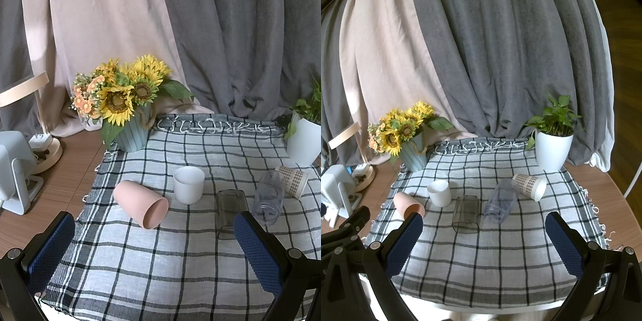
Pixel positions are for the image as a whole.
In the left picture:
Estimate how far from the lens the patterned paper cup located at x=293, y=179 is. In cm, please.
38.4 cm
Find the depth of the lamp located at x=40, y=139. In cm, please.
57.7 cm
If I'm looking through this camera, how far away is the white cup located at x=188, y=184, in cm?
38.2 cm
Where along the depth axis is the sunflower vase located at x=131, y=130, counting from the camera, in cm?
52.6 cm
